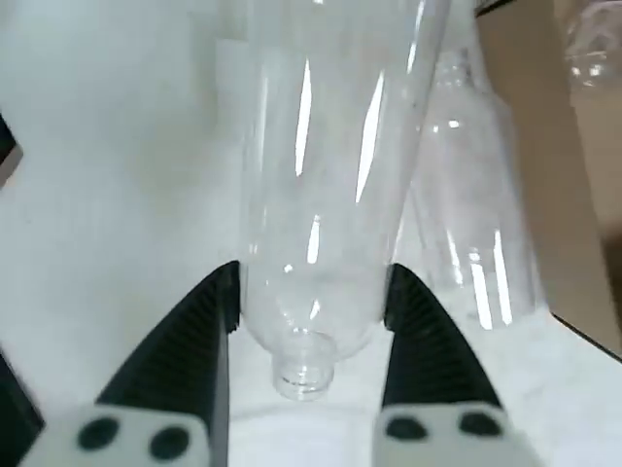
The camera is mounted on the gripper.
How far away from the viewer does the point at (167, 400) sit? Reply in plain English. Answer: Maybe 8.5 centimeters.
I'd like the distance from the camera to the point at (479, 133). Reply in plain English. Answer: 19.5 centimeters from the camera.
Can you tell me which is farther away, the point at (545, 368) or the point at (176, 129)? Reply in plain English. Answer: The point at (545, 368) is more distant.
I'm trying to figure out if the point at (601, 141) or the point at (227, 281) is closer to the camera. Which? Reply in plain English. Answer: The point at (227, 281) is closer to the camera.
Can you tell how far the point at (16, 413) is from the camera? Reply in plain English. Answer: Maybe 20.1 centimeters.
